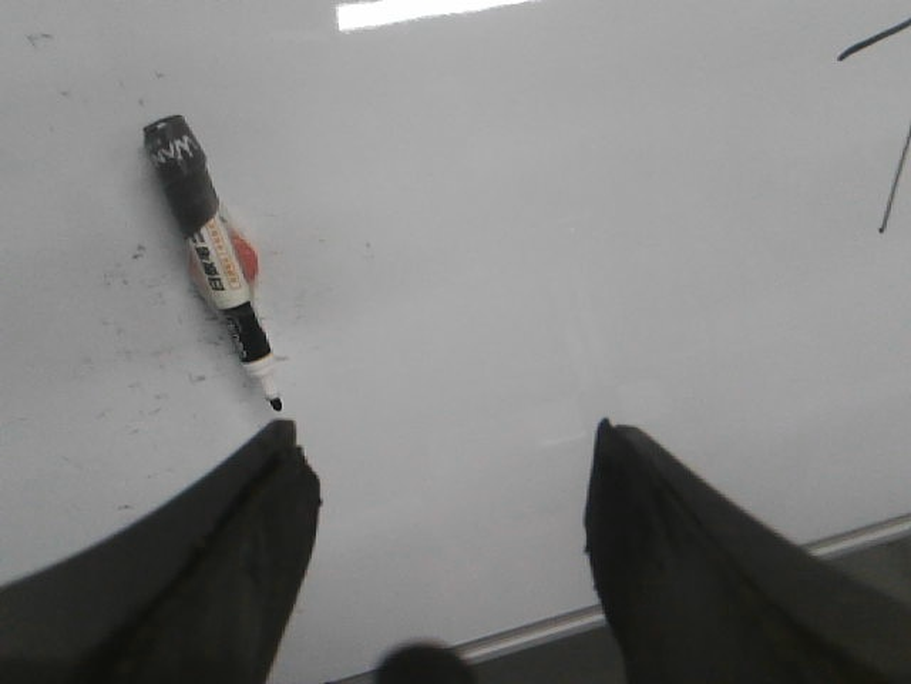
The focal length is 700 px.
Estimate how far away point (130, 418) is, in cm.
34.1
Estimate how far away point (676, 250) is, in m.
0.37
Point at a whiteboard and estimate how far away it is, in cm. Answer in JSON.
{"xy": [535, 220], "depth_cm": 34.8}
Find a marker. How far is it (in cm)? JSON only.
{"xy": [172, 146], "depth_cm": 27.5}
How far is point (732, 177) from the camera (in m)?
0.36
